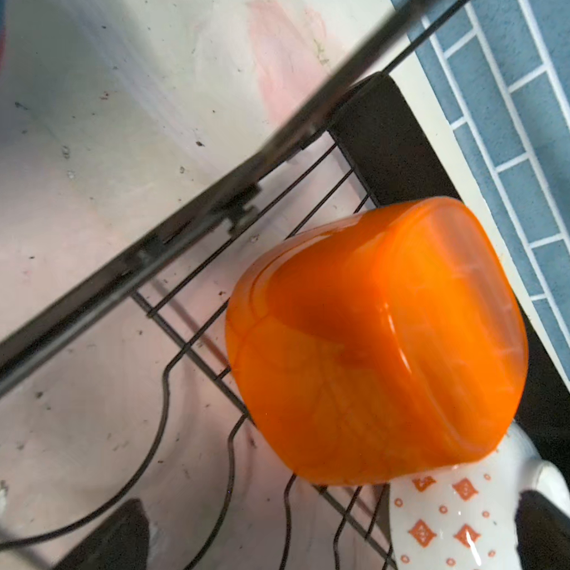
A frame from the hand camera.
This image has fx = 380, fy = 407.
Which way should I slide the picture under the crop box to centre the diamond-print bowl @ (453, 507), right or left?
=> Left.
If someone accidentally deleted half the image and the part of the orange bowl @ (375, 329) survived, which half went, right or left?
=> Left.
